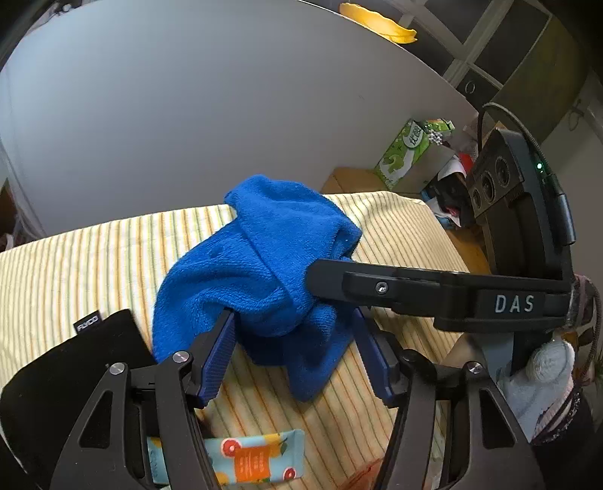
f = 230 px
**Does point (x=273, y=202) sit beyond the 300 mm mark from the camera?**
No.

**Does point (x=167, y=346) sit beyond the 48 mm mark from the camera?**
Yes.

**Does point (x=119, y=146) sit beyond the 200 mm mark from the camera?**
Yes.

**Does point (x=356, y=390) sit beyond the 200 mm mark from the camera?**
No.

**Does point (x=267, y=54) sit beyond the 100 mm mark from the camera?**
Yes.

